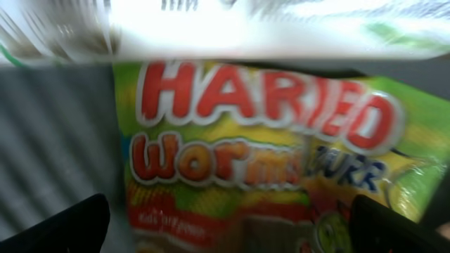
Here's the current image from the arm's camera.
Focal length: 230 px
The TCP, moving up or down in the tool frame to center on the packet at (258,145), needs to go 2.1 centimeters up.
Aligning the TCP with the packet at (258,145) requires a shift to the right.
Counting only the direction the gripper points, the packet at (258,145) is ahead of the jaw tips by 1.5 centimeters.
